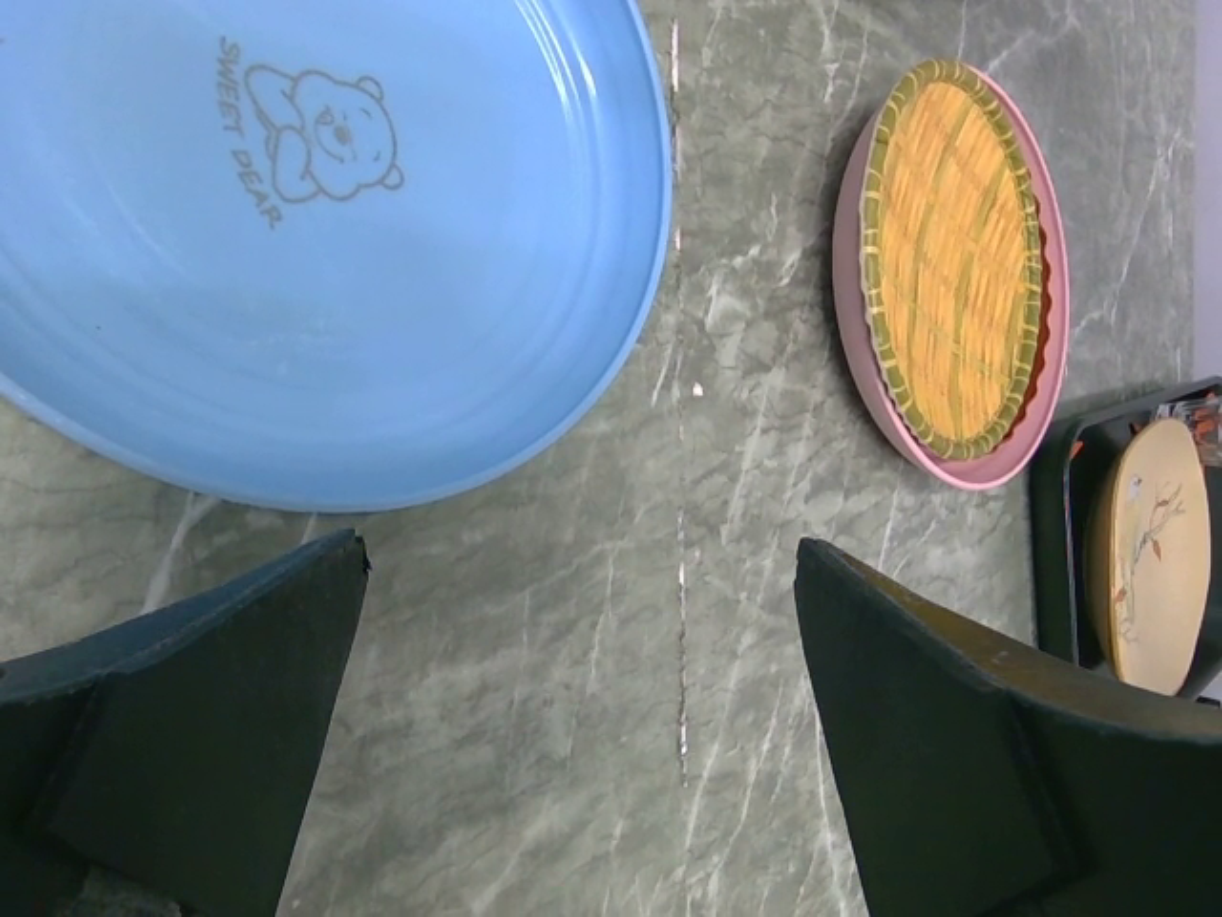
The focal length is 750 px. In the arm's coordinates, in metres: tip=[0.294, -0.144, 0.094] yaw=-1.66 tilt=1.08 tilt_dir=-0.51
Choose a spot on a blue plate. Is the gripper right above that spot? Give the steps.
Blue plate: at (325, 249)
Where the gripper would land: (412, 535)
Offset right in the picture ≈ -0.030 m
Offset up in the picture ≈ 0.075 m
Picture right, in the arm's axes = (cos(yaw), sin(yaw)) = (cos(-1.66), sin(-1.66)) = (-0.089, -0.996)
Picture up, in the arm's axes = (-sin(yaw), cos(yaw)) = (0.996, -0.089)
Move = offset right · picture right + offset up · picture up = -0.030 · (-0.089, -0.996) + 0.075 · (0.996, -0.089) = (0.077, 0.023) m
Target = tip + move = (0.294, -0.144) + (0.077, 0.023) = (0.371, -0.121) m
Distance to move = √(0.077² + 0.023²) = 0.080 m
Lined up (within 0.02 m)? 0.080 ≥ 0.02, so no
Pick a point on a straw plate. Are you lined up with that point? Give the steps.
Straw plate: at (953, 256)
Where the gripper would land: (412, 535)
Offset right in the picture ≈ 0.262 m
Offset up in the picture ≈ 0.132 m
Picture right, in the arm's axes = (cos(yaw), sin(yaw)) = (cos(-1.66), sin(-1.66)) = (-0.089, -0.996)
Picture up, in the arm's axes = (-sin(yaw), cos(yaw)) = (0.996, -0.089)
Move = offset right · picture right + offset up · picture up = 0.262 · (-0.089, -0.996) + 0.132 · (0.996, -0.089) = (0.108, -0.273) m
Target = tip + move = (0.294, -0.144) + (0.108, -0.273) = (0.402, -0.417) m
Distance to move = √(0.108² + (-0.273)²) = 0.294 m
Lined up (within 0.02 m)? 0.294 ≥ 0.02, so no
